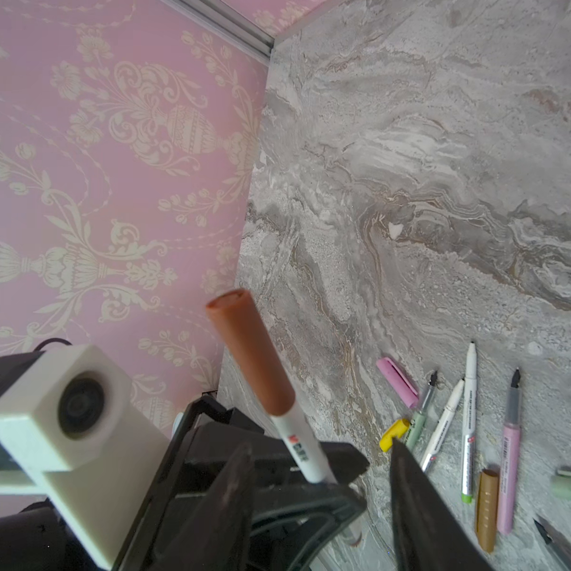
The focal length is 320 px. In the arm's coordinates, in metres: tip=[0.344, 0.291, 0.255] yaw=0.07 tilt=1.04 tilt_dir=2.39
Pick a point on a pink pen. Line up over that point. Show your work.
Pink pen: at (511, 421)
Going straight down, the gripper lands at: (549, 393)
Gap right in the image ≈ -0.028 m
Gap up in the image ≈ -0.021 m
Image right, in the arm's axes = (cos(yaw), sin(yaw)) = (cos(0.07), sin(0.07)) = (0.998, 0.070)
Image up, in the arm's axes = (-sin(yaw), cos(yaw)) = (-0.070, 0.998)
Move = gap right × image right + gap up × image up = -0.028 × (0.998, 0.070) + (-0.021) × (-0.070, 0.998) = (-0.026, -0.023) m
Goal = tip + move = (0.344, 0.291) + (-0.026, -0.023) = (0.318, 0.268) m
Distance to move = √((-0.026)² + (-0.023)²) = 0.035 m
Already lined up (within 0.02 m)? 0.035 ≥ 0.02, so no
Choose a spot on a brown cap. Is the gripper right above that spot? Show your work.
Brown cap: at (231, 310)
Going straight down, the gripper lands at: (549, 393)
Gap right in the image ≈ 0.004 m
Gap up in the image ≈ 0.039 m
Image right, in the arm's axes = (cos(yaw), sin(yaw)) = (cos(0.07), sin(0.07)) = (0.998, 0.070)
Image up, in the arm's axes = (-sin(yaw), cos(yaw)) = (-0.070, 0.998)
Move = gap right × image right + gap up × image up = 0.004 × (0.998, 0.070) + 0.039 × (-0.070, 0.998) = (0.001, 0.039) m
Goal = tip + move = (0.344, 0.291) + (0.001, 0.039) = (0.345, 0.330) m
Distance to move = √(0.001² + 0.039²) = 0.039 m
Lined up (within 0.02 m)? 0.039 ≥ 0.02, so no
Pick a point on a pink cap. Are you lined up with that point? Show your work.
Pink cap: at (387, 365)
Going straight down, the gripper lands at: (549, 393)
Gap right in the image ≈ -0.146 m
Gap up in the image ≈ 0.017 m
Image right, in the arm's axes = (cos(yaw), sin(yaw)) = (cos(0.07), sin(0.07)) = (0.998, 0.070)
Image up, in the arm's axes = (-sin(yaw), cos(yaw)) = (-0.070, 0.998)
Move = gap right × image right + gap up × image up = -0.146 × (0.998, 0.070) + 0.017 × (-0.070, 0.998) = (-0.147, 0.007) m
Goal = tip + move = (0.344, 0.291) + (-0.147, 0.007) = (0.197, 0.298) m
Distance to move = √((-0.147)² + 0.007²) = 0.147 m
Lined up (within 0.02 m)? 0.147 ≥ 0.02, so no
